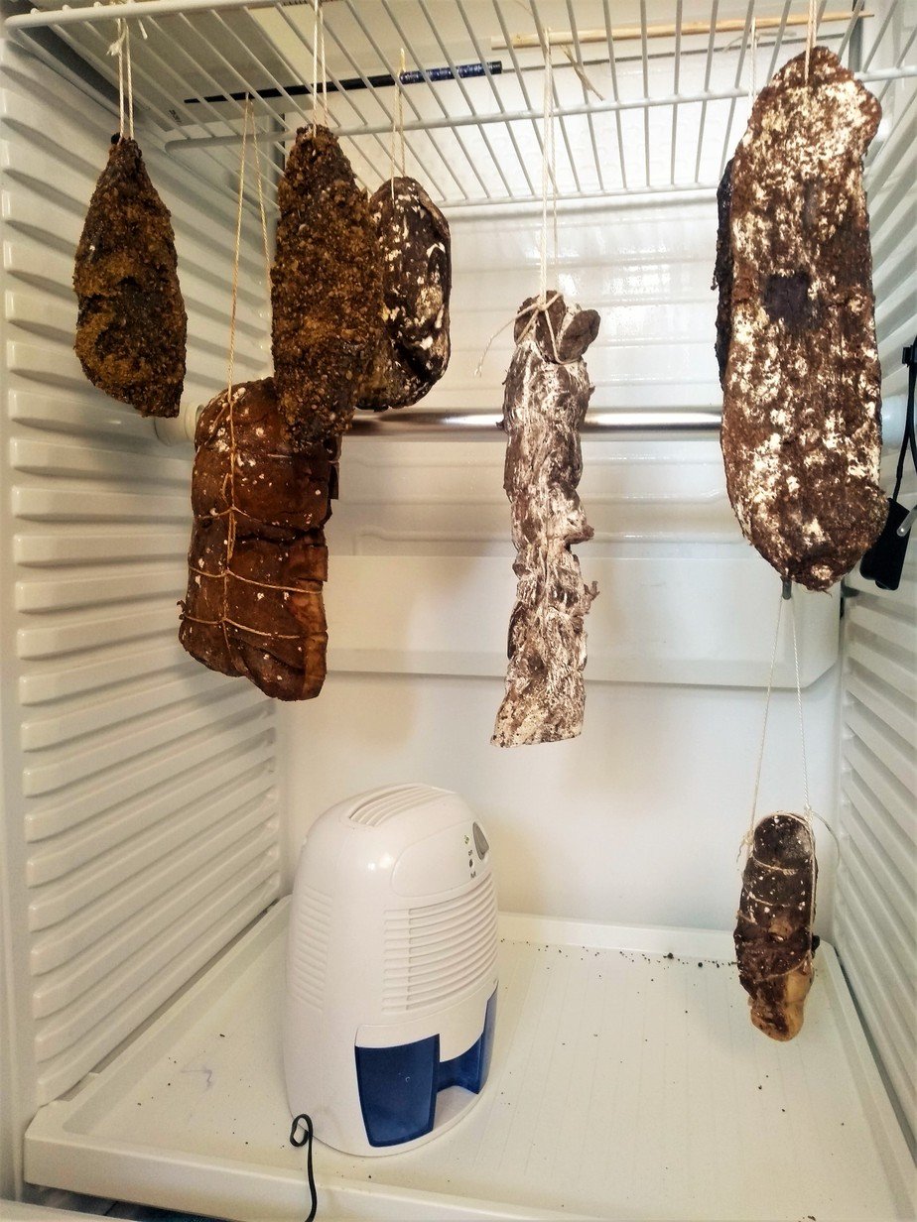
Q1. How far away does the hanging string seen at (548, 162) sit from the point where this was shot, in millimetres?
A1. 800 mm

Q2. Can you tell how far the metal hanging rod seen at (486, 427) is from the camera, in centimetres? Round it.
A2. 68 cm

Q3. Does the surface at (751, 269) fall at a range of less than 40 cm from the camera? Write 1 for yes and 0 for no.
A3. 0

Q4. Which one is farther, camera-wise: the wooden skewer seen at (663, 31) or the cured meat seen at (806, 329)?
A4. The wooden skewer

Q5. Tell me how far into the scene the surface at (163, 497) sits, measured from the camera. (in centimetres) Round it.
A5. 74 cm

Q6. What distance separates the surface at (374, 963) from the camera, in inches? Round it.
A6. 24 in

